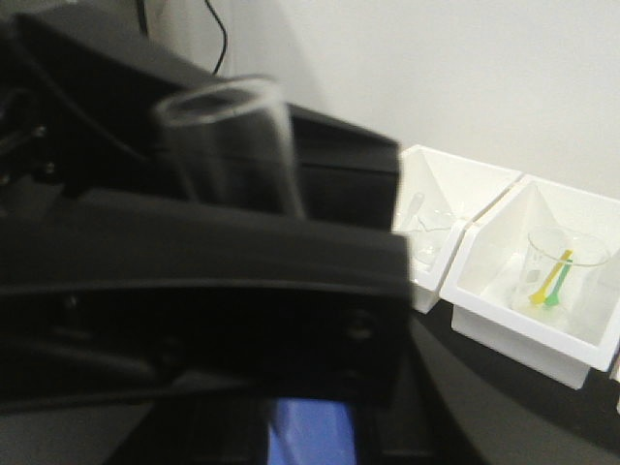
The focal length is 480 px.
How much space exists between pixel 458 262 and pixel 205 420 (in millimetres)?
445

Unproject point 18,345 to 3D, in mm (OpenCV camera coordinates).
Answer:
(-37, 16, 62)

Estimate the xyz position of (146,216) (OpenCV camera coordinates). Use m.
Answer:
(-0.022, 0.000, 0.065)

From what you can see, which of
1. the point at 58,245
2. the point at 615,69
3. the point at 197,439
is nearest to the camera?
the point at 58,245

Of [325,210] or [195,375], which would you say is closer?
[195,375]

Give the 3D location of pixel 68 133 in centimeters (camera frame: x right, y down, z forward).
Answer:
(-5.8, -2.1, 11.6)

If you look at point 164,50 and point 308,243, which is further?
point 164,50

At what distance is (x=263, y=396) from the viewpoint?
71mm

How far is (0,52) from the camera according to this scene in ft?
0.330

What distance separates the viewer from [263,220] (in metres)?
0.070

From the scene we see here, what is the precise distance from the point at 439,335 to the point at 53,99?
0.502 m

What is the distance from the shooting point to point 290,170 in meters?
0.096

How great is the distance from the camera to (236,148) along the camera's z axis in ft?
0.299

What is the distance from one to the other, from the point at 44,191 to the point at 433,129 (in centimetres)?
67.9

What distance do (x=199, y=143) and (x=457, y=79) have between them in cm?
66.7

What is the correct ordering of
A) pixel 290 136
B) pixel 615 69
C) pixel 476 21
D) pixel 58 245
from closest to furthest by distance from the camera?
pixel 58 245
pixel 290 136
pixel 615 69
pixel 476 21

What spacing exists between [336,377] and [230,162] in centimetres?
4.5

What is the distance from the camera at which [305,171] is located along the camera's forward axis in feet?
0.340

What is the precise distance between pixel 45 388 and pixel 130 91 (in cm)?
6.6

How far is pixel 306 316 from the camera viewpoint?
0.205 feet

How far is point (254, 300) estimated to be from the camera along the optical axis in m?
0.060

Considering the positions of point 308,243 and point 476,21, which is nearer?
point 308,243

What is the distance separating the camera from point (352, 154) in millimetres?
107
